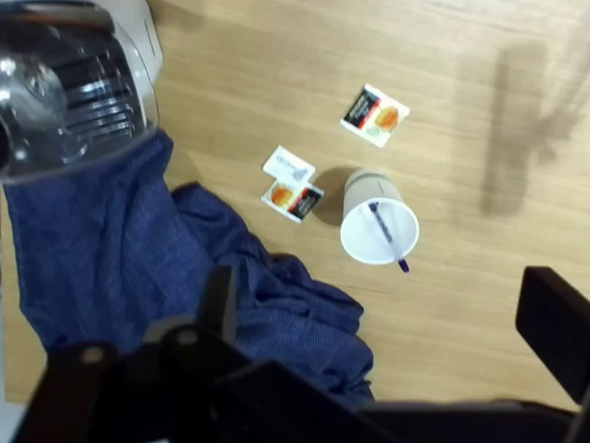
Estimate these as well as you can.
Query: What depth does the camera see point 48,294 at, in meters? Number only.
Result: 0.735
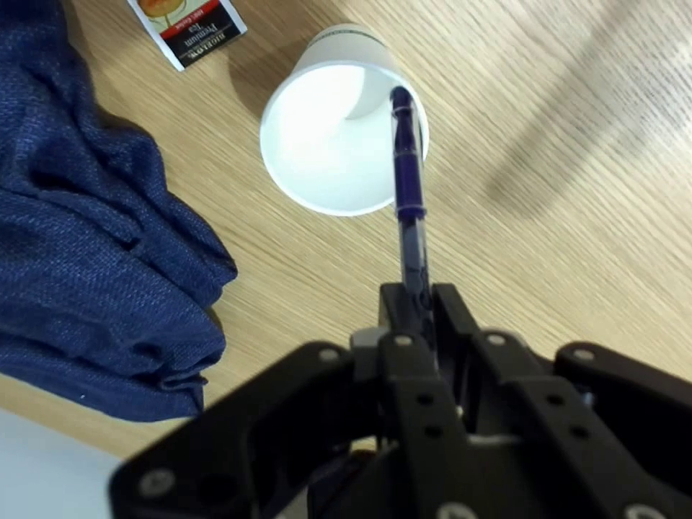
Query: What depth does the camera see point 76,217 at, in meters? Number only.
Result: 0.359
